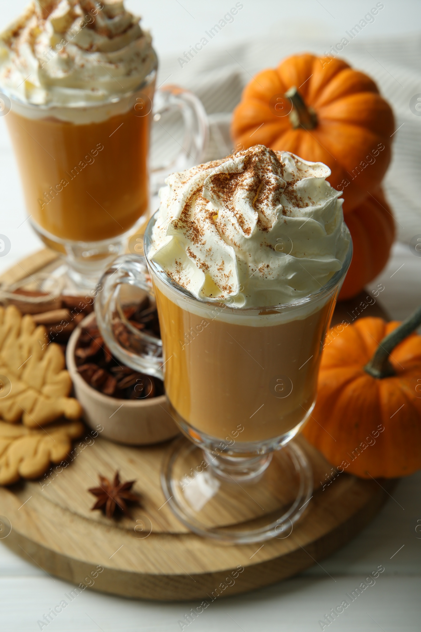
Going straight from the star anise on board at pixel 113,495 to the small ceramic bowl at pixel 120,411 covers 3.9 centimeters.
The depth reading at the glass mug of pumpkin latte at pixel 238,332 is 35.8 centimeters.
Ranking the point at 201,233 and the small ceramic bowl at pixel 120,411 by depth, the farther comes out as the small ceramic bowl at pixel 120,411.
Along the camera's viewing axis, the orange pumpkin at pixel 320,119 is 53.3 centimeters out.
